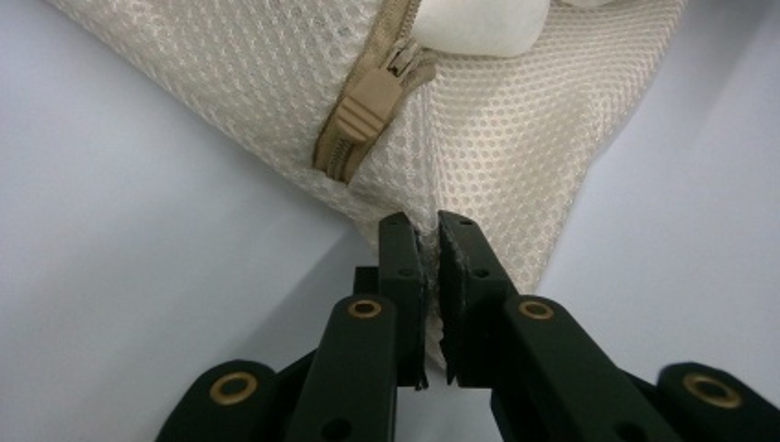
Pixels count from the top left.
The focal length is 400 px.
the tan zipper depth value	9cm
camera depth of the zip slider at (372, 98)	9cm
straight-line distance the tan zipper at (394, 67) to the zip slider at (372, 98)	1cm
